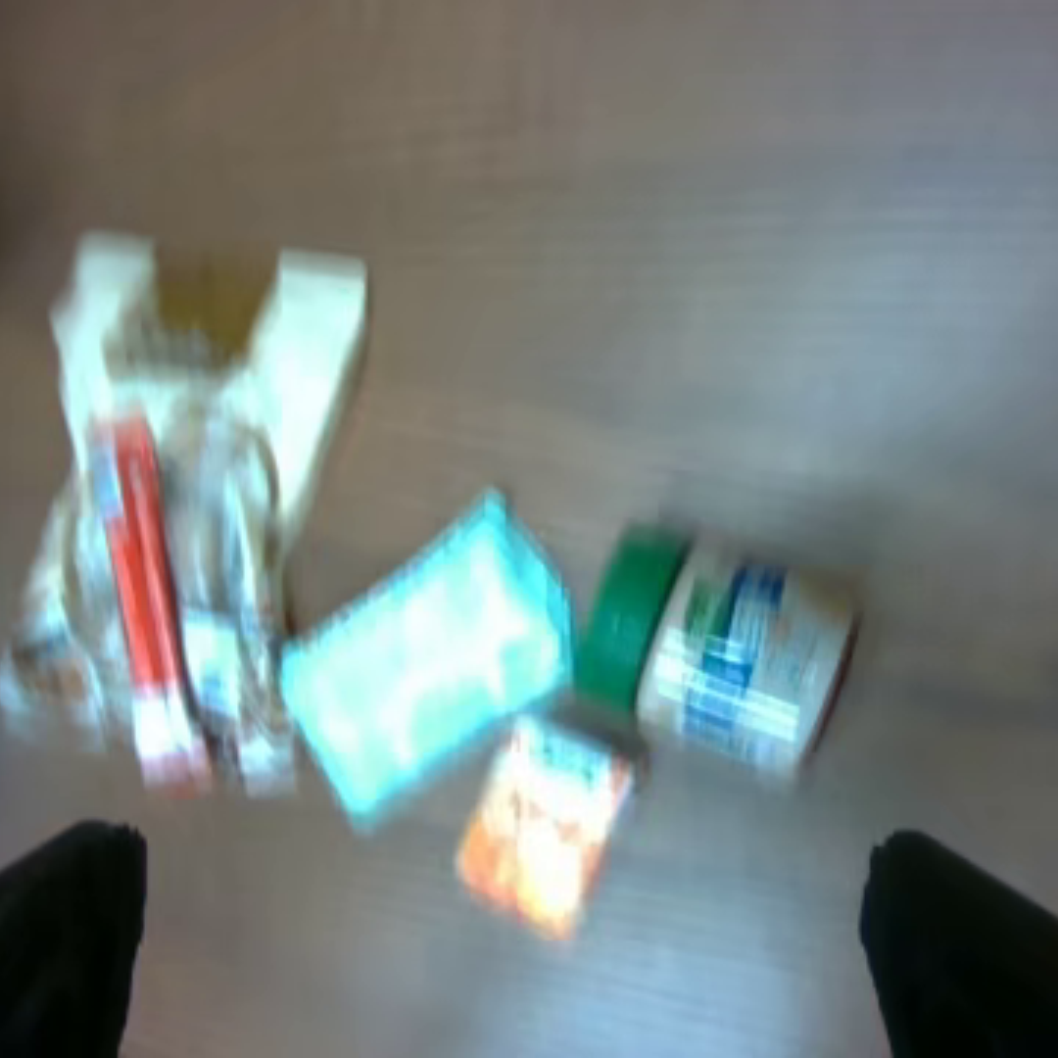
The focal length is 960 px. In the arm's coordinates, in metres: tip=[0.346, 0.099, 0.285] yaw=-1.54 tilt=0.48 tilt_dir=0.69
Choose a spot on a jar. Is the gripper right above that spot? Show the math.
Jar: pixel (715, 642)
Where the gripper would land: (727, 589)
Offset right in the picture ≈ -0.002 m
Offset up in the picture ≈ -0.016 m
Picture right, in the arm's axes = (cos(yaw), sin(yaw)) = (cos(-1.54), sin(-1.54)) = (0.031, -1.000)
Picture up, in the arm's axes = (-sin(yaw), cos(yaw)) = (1.000, 0.031)
Move = offset right × picture right + offset up × picture up = -0.002 × (0.031, -1.000) + (-0.016) × (1.000, 0.031) = (-0.016, 0.002) m
Target = tip + move = (0.346, 0.099) + (-0.016, 0.002) = (0.330, 0.101) m
Length of the move = √((-0.016)² + 0.002²) = 0.016 m
Lined up (within 0.02 m)? 0.016 < 0.02, so yes
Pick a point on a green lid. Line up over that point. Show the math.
Green lid: pixel (650, 553)
Where the gripper would land: (727, 589)
Offset right in the picture ≈ -0.029 m
Offset up in the picture ≈ 0.010 m
Picture right, in the arm's axes = (cos(yaw), sin(yaw)) = (cos(-1.54), sin(-1.54)) = (0.031, -1.000)
Picture up, in the arm's axes = (-sin(yaw), cos(yaw)) = (1.000, 0.031)
Move = offset right × picture right + offset up × picture up = -0.029 × (0.031, -1.000) + 0.010 × (1.000, 0.031) = (0.009, 0.029) m
Target = tip + move = (0.346, 0.099) + (0.009, 0.029) = (0.355, 0.128) m
Length of the move = √(0.009² + 0.029²) = 0.030 m
Lined up already (within 0.02 m)? 0.030 ≥ 0.02, so no
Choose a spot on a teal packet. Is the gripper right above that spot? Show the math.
Teal packet: pixel (436, 656)
Where the gripper would land: (727, 589)
Offset right in the picture ≈ -0.119 m
Offset up in the picture ≈ -0.036 m
Picture right, in the arm's axes = (cos(yaw), sin(yaw)) = (cos(-1.54), sin(-1.54)) = (0.031, -1.000)
Picture up, in the arm's axes = (-sin(yaw), cos(yaw)) = (1.000, 0.031)
Move = offset right × picture right + offset up × picture up = -0.119 × (0.031, -1.000) + (-0.036) × (1.000, 0.031) = (-0.040, 0.118) m
Target = tip + move = (0.346, 0.099) + (-0.040, 0.118) = (0.306, 0.217) m
Length of the move = √((-0.040)² + 0.118²) = 0.125 m
Lined up (within 0.02 m)? 0.125 ≥ 0.02, so no
